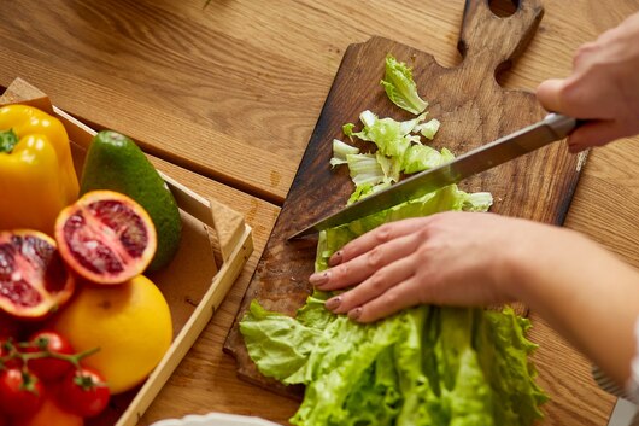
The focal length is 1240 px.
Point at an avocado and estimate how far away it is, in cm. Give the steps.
Position in the image: (135, 185)
Opposite edges: (95, 136), (177, 250)
Span in the image = √((177 − 95)² + (250 − 136)²) = 140 px
Actual span ≈ 9.8 cm
Distance from the camera = focal length × actual span ÷ span in the image = 1240 × 9.8 ÷ 140 = 86.8 cm
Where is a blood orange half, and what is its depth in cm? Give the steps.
Position in the image: (106, 237)
Opposite edges: (57, 220), (153, 254)
Span in the image = √((153 − 57)² + (254 − 220)²) = 102 px
Actual span ≈ 7.0 cm
Distance from the camera = focal length × actual span ÷ span in the image = 1240 × 7.0 ÷ 102 = 85.1 cm
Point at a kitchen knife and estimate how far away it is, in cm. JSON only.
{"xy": [476, 163], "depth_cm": 88.3}
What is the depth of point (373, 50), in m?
1.00
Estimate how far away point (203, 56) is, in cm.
100.6
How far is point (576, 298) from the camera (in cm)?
75.5
